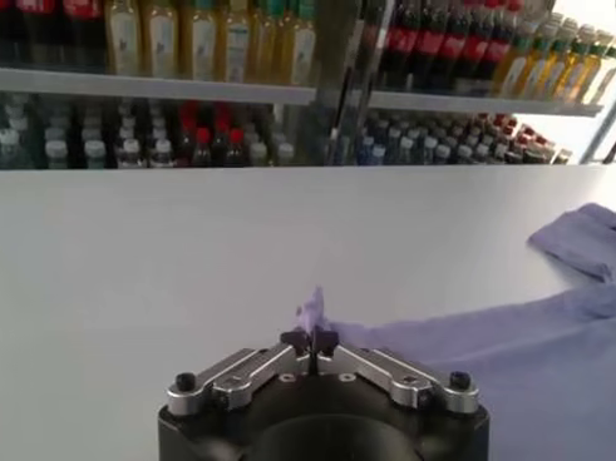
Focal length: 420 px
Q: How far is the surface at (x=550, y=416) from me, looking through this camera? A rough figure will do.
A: 239 millimetres, roughly.
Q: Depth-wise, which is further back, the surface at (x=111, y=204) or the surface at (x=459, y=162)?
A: That's the surface at (x=459, y=162).
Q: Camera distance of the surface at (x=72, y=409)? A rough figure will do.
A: I'd estimate 186 millimetres.
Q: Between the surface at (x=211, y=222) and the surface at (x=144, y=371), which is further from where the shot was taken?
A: The surface at (x=211, y=222) is the more distant one.
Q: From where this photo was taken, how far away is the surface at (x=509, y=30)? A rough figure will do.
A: 1068 millimetres.
